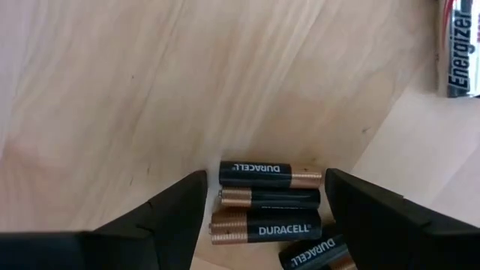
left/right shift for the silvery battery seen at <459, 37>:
right 0.06 metres
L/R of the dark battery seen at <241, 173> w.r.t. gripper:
left
